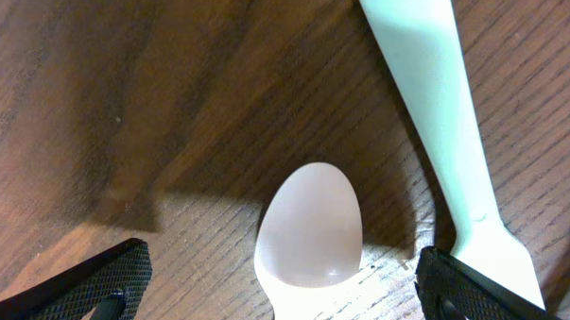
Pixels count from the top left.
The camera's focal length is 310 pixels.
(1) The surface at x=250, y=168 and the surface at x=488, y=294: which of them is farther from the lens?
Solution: surface at x=250, y=168
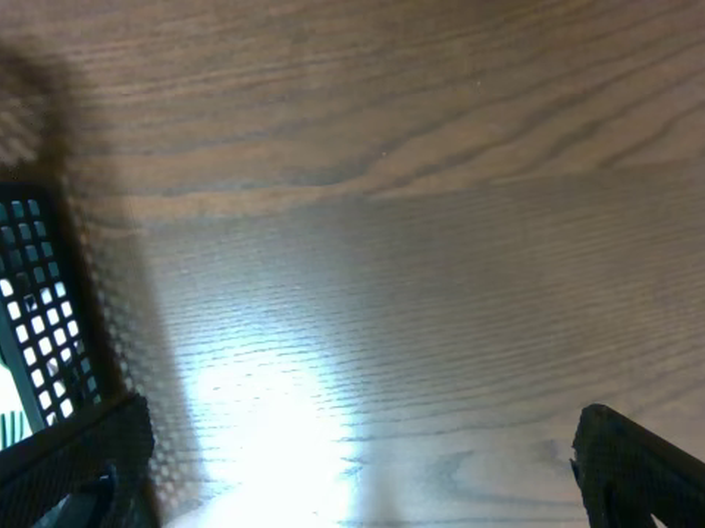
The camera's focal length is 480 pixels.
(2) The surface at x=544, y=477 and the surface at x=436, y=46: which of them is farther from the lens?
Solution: surface at x=544, y=477
